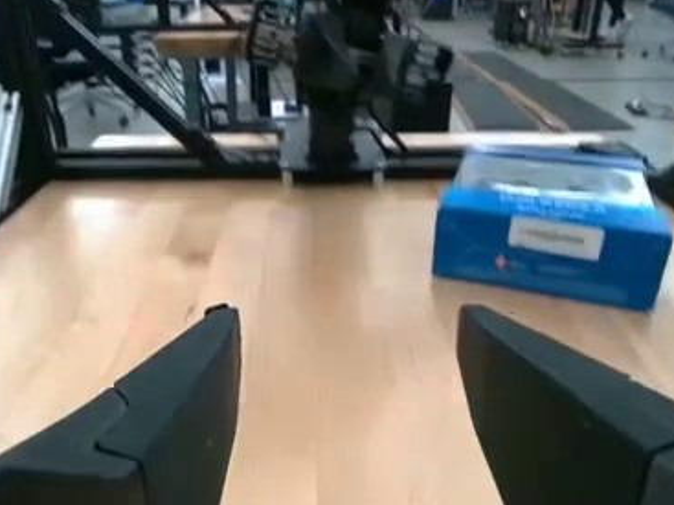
the package @ (553, 232) observed depth - 0.451 m
lateral correction for the package @ (553, 232) - Right
